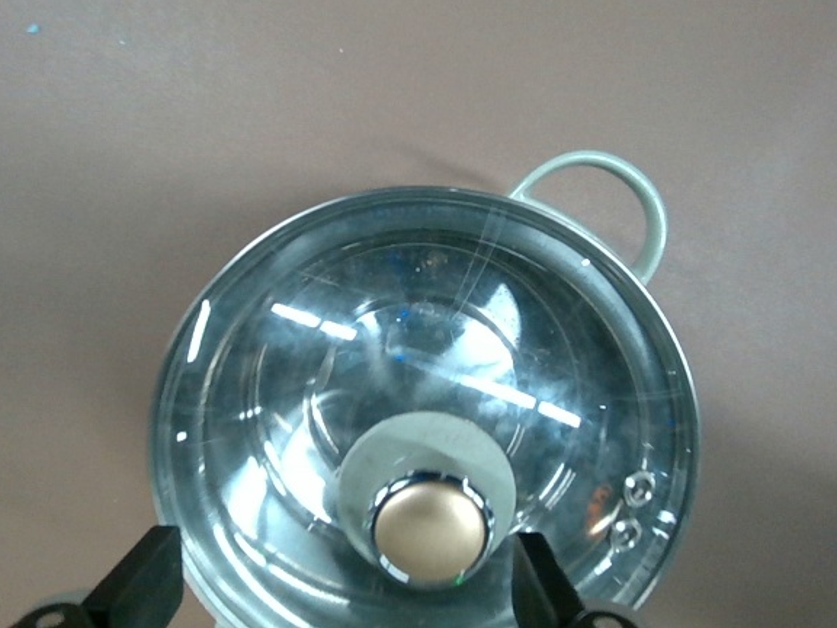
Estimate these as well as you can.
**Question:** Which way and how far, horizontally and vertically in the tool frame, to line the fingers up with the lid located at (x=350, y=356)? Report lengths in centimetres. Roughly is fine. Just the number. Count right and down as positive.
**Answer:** (-1, -4)

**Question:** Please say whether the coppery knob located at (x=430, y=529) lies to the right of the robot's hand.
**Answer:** yes

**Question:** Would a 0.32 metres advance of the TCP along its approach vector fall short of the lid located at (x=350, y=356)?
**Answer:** no

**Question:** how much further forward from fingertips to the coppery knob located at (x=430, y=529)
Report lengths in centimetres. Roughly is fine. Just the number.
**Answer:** 2

